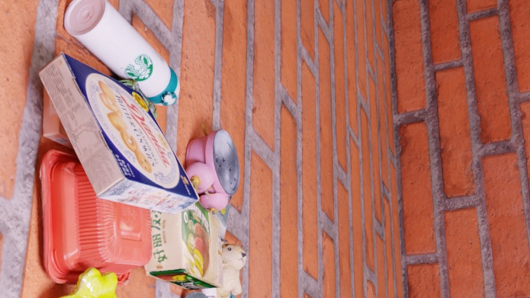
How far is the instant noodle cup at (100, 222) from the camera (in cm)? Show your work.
Edges: (58, 150), (58, 283)
Physical size ≈ 17.0 cm
Size in the image = 283 − 150 = 133 px
Focal length ≈ 700 px
Distance = focal length × physical size ÷ size in the image = 700 × 17.0 ÷ 133 = 89.5 cm
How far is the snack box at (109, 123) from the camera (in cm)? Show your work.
Edges: (67, 54), (155, 210)
Physical size ≈ 21.9 cm
Size in the image = √((155 − 67)² + (210 − 54)²) = 179 px
Distance = focal length × physical size ÷ size in the image = 700 × 21.9 ÷ 179 = 85.6 cm
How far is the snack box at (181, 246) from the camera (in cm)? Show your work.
Edges: (195, 202), (195, 289)
Physical size ≈ 13.1 cm
Size in the image = 289 − 202 = 87 px
Distance = focal length × physical size ÷ size in the image = 700 × 13.1 ÷ 87 = 105.4 cm
